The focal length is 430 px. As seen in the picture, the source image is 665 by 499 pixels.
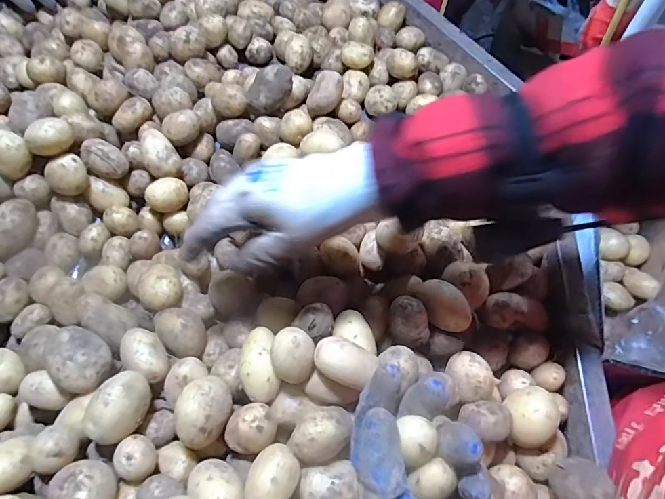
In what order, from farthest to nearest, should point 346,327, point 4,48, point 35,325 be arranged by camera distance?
point 4,48, point 35,325, point 346,327

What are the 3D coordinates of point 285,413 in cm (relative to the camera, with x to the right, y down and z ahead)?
(-4.1, 14.2, 37.1)

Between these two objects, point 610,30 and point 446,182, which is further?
point 610,30

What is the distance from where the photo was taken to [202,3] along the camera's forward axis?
65.0 centimetres

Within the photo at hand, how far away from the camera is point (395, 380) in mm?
271

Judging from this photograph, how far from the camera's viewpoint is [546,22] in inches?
53.63

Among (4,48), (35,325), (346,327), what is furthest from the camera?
(4,48)

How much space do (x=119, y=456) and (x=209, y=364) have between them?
0.10 m

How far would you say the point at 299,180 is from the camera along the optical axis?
0.31 m

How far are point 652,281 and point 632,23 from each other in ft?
1.42

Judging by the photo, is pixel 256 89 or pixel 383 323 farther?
pixel 256 89

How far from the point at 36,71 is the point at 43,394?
0.42 m

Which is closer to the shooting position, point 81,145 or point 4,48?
point 81,145

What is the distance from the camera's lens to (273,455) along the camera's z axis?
330 millimetres

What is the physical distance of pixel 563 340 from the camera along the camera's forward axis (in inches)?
17.50

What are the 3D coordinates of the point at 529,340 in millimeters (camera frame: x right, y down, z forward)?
(209, 96, 455)

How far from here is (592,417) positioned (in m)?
0.41

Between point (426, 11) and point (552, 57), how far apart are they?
969 mm

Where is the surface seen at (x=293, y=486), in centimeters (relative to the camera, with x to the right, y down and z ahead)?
(-3.0, 17.9, 32.5)

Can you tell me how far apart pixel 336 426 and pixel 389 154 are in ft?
0.69

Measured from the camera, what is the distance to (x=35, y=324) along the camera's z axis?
1.488 feet

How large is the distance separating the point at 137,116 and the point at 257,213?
0.34 metres

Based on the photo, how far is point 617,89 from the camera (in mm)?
258
